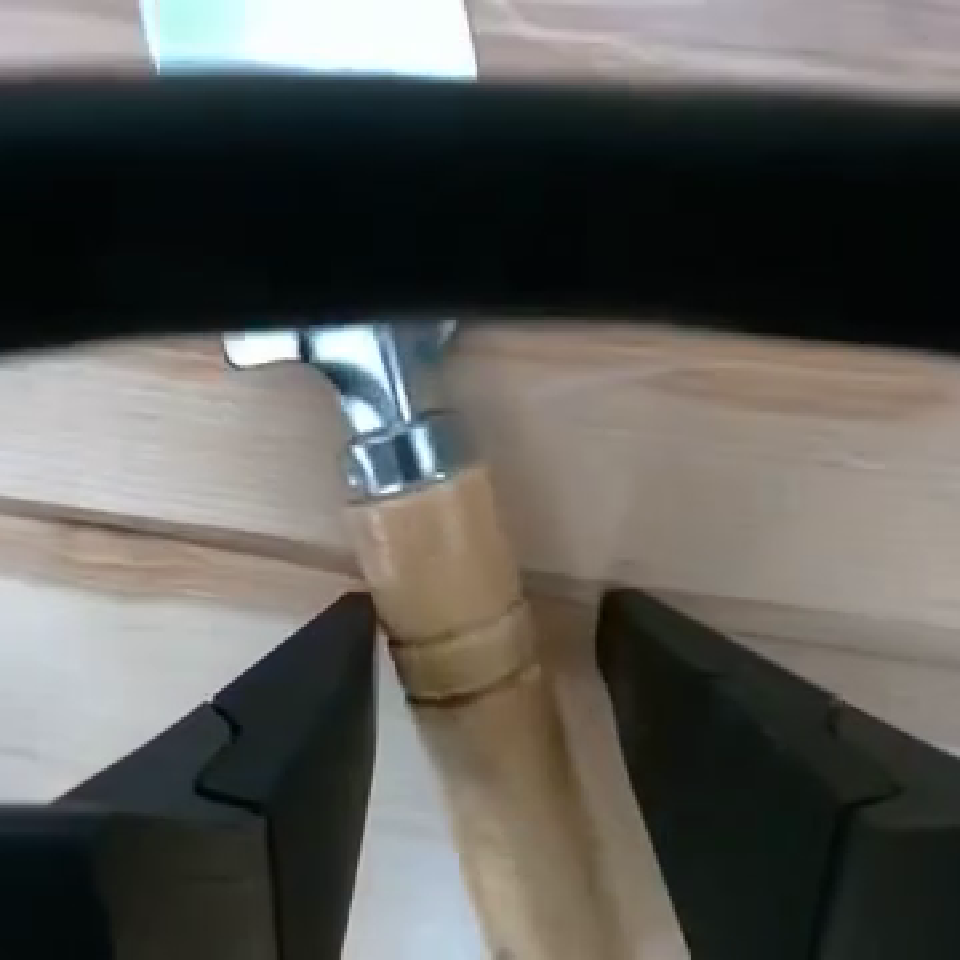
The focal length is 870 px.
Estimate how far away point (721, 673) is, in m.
0.08
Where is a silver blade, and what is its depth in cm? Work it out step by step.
Location: (430, 44)
Edges: (148, 40), (470, 40)
Size in pixels = 470 - 148 = 322 px
Actual size ~ 3.6 cm
Depth = focal length * actual size / size in pixels = 870 * 3.6 / 322 = 9.7 cm
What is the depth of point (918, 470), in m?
0.10
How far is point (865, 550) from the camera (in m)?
0.11
